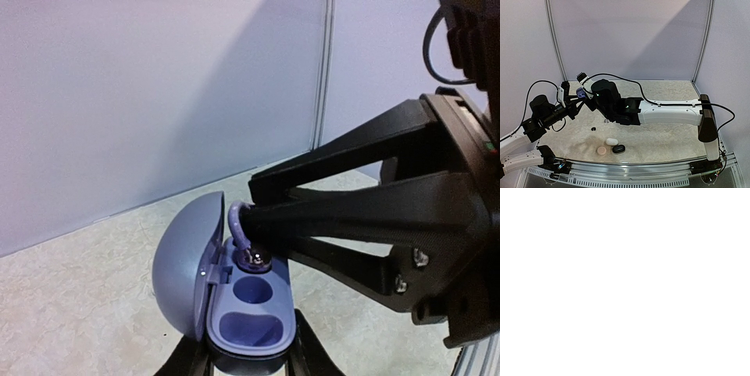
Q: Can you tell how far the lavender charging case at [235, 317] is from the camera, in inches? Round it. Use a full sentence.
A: Measured from the camera, the lavender charging case at [235, 317] is 3 inches away.
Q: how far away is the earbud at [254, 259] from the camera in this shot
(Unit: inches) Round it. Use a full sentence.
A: By my estimate, the earbud at [254, 259] is 4 inches from the camera.
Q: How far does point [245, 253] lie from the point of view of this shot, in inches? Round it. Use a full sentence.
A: Point [245, 253] is at a depth of 4 inches.
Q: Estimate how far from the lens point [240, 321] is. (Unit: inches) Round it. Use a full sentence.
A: Point [240, 321] has a depth from the camera of 3 inches.
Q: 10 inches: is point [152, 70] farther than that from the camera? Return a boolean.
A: True
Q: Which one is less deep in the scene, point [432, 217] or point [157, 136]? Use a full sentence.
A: In the depth comparison of point [432, 217] and point [157, 136], the closer one is point [432, 217].
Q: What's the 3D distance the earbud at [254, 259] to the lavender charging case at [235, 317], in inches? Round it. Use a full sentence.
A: The Euclidean distance from the earbud at [254, 259] to the lavender charging case at [235, 317] measures 1 inch.
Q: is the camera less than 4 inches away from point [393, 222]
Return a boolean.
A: True
